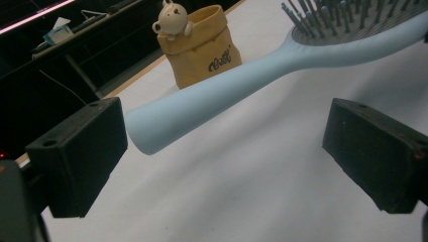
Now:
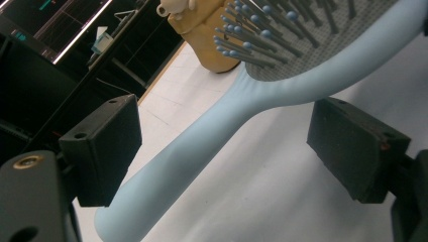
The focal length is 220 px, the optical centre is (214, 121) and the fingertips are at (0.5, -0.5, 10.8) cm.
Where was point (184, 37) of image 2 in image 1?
[167, 57]
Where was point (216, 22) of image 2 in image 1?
[205, 53]
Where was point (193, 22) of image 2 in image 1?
[183, 47]
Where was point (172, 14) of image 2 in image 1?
[164, 33]
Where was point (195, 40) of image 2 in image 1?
[179, 63]
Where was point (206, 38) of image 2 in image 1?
[191, 64]
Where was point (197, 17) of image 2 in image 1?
[189, 43]
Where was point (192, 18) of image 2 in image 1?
[183, 43]
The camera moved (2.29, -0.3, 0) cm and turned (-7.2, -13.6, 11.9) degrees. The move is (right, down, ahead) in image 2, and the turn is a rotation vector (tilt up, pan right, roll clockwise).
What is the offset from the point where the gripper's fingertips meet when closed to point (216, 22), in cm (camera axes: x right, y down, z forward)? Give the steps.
Match in image 1: (205, 53)
Lens distortion: small
With the camera's turn undone = (205, 53) rotated by (7.2, 13.6, -11.9) degrees = (240, 18)
Parallax in x = 240 - 216 = 24 px
Pixels from centre = 240 - 214 = 26 px
Depth = (focal length · move right - pixels from centre · move ahead) / parallax = (220 · 2.29 - 26 · 0) / 24 = (503.8 - 0) / 24 = 503.8 / 24 = 21.0 cm
Right of the camera = (x - centre x) · depth / focal length = (216 - 214) · 21.0 / 220 = 0.2 cm
Down from the camera = (y - centre y) · depth / focal length = (22 - 121) · 21.0 / 220 = -9.4 cm
From the fingertips = (right, down, depth) - fingertips = (0.2, -9.4, 21.0) - (0.5, -0.5, 10.8) = (-0.3, -8.9, 10.2) cm
Is that point where the fingertips would close? no
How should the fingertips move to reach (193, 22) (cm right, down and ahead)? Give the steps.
Match in image 1: (183, 47)
Lens distortion: small
With the camera's turn undone = (183, 47) rotated by (7.2, 13.6, -11.9) degrees = (217, 19)
Parallax in x = 217 - 193 = 24 px
Pixels from centre = 217 - 214 = 3 px
Depth = (focal length · move right - pixels from centre · move ahead) / parallax = (220 · 2.29 - 3 · 0) / 24 = (503.8 - 0) / 24 = 503.8 / 24 = 21.0 cm
Right of the camera = (x - centre x) · depth / focal length = (193 - 214) · 21.0 / 220 = -2.0 cm
Down from the camera = (y - centre y) · depth / focal length = (22 - 121) · 21.0 / 220 = -9.4 cm
From the fingertips = (right, down, depth) - fingertips = (-2.0, -9.4, 21.0) - (0.5, -0.5, 10.8) = (-2.5, -8.9, 10.2) cm
Is that point where the fingertips would close? no
